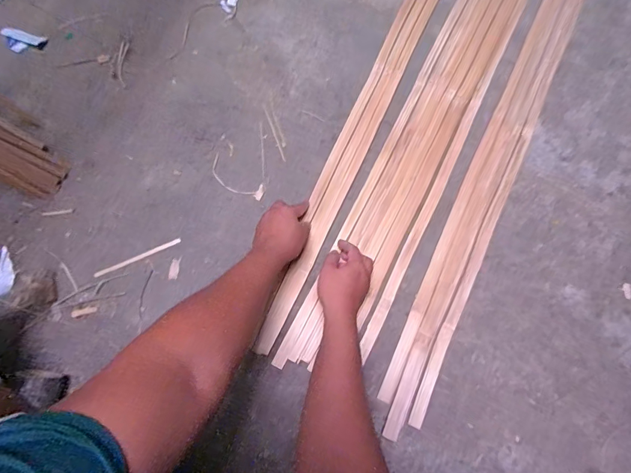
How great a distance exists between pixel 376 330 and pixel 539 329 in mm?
282

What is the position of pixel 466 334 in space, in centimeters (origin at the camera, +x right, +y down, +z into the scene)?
(25.6, 16.6, 65.8)

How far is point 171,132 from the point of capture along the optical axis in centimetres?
73.6

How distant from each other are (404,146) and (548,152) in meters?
0.284

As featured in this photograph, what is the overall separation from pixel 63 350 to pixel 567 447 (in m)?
0.823

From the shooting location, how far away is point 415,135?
74.9 centimetres

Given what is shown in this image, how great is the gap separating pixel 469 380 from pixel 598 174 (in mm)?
472

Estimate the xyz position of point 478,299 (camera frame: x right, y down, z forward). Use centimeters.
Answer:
(28.1, 10.9, 67.2)

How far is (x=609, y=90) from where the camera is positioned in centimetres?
79.7

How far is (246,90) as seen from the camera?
0.769 metres

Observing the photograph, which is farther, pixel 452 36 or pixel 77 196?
pixel 452 36

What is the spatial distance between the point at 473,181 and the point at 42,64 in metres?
0.877

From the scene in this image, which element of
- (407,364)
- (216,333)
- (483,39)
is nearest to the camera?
(216,333)

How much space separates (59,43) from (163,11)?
21.9 centimetres

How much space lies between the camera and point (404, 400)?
614 millimetres

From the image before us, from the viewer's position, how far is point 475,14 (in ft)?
2.728

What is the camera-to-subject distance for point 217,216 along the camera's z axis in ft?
2.316

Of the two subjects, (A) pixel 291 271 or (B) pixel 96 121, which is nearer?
(A) pixel 291 271

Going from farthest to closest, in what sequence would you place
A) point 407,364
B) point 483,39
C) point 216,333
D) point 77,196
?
1. point 483,39
2. point 77,196
3. point 407,364
4. point 216,333

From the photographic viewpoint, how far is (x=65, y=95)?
2.482 feet

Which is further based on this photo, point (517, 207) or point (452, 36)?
point (452, 36)

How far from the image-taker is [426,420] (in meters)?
0.618

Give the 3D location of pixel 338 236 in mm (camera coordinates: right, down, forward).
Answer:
(40, -1, 692)
